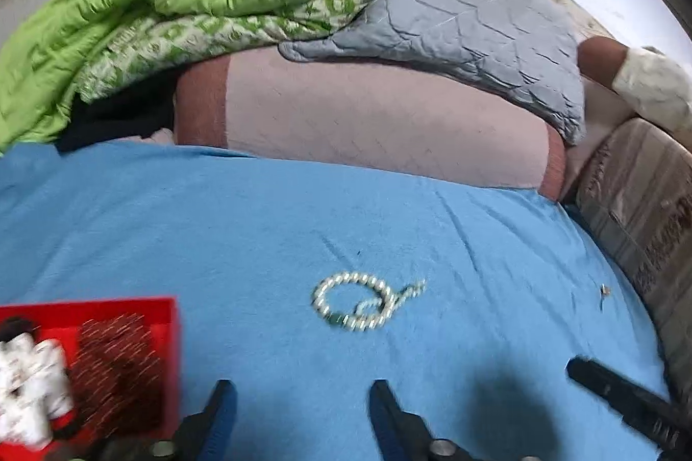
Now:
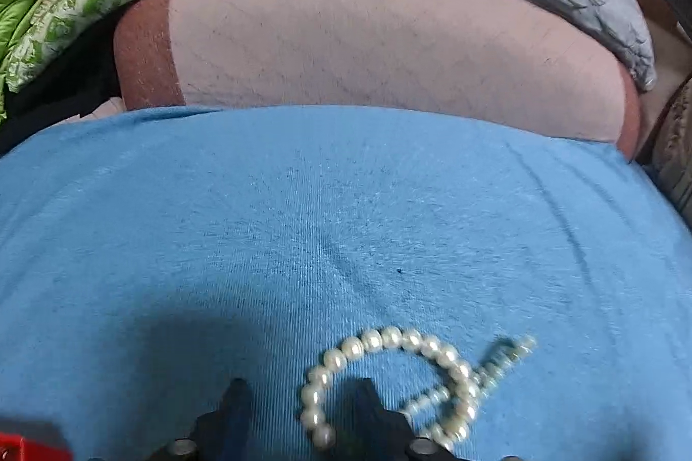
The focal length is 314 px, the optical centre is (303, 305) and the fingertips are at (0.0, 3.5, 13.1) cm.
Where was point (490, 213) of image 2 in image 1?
[415, 229]
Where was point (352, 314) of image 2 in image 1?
[335, 267]
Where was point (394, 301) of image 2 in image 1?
[356, 264]
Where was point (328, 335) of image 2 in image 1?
[324, 275]
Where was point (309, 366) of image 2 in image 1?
[315, 285]
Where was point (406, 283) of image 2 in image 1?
[362, 257]
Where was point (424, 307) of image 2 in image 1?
[371, 267]
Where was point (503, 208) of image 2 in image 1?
[424, 228]
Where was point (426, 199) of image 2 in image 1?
[378, 220]
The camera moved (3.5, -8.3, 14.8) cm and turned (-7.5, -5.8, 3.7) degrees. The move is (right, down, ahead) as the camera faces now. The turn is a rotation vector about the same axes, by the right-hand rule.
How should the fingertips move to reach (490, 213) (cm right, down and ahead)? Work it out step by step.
In image 1: (415, 229)
Lens distortion: too large to triangulate
Depth ≈ 17.6 cm
Right of the camera ≈ 12.4 cm
Down from the camera ≈ -6.1 cm
Offset = (right, down, depth) - fingertips = (12.4, -6.1, 17.6) - (0.0, 3.5, 13.1) = (12.4, -9.6, 4.5) cm
If I closed now, would that point be between the fingertips? no
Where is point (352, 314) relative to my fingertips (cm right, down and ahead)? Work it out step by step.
In image 1: (335, 267)
Lens distortion: small
Corrected for the turn = (335, 267) rotated by (7.5, 5.8, -3.7) degrees = (365, 220)
Shift in y = 220 - 314 = -94 px
Pixels from centre = 220 - 305 = -85 px
Depth = (focal length · move down - pixels from centre · move ahead) / shift = (314 · (-8.3) - (-85) · 14.8) / (-94) = (-2606.2 - (-1258)) / (-94) = -1348.2 / (-94) = 14.3 cm
Right of the camera = (x - centre x) · depth / focal length = (352 - 303) · 14.3 / 314 = 2.2 cm
Down from the camera = (y - centre y) · depth / focal length = (314 - 305) · 14.3 / 314 = 0.4 cm
Offset = (right, down, depth) - fingertips = (2.2, 0.4, 14.3) - (0.0, 3.5, 13.1) = (2.2, -3.1, 1.2) cm
If I closed now, would that point be between the fingertips? no
